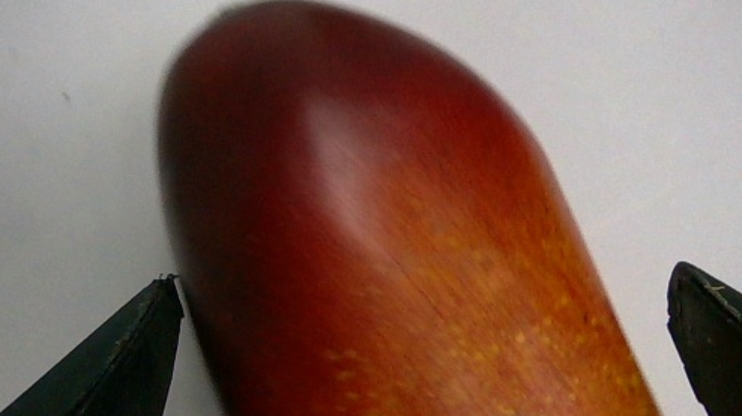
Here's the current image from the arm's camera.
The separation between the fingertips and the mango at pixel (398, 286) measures 3 centimeters.
